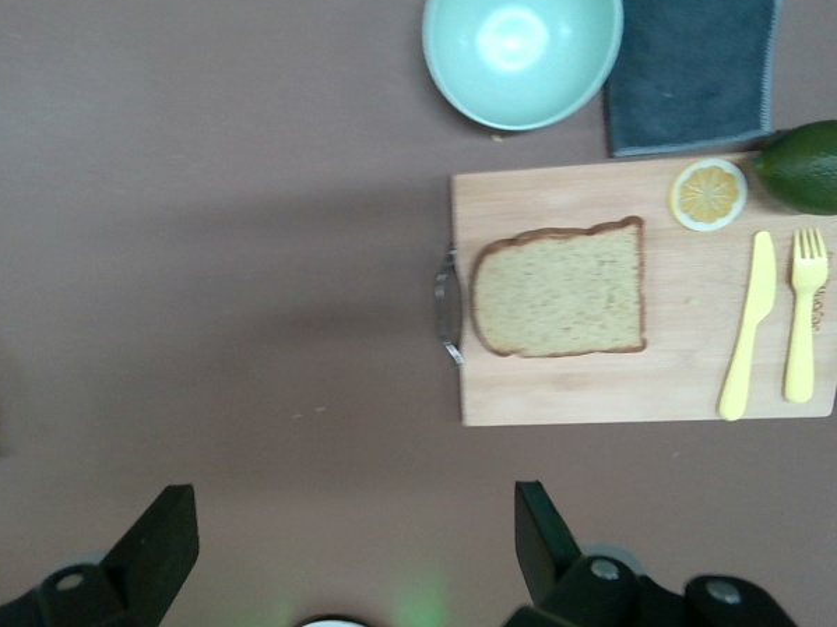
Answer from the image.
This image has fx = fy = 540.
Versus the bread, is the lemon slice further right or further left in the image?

right

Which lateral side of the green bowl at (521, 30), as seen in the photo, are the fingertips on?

left

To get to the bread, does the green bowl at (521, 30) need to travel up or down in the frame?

down

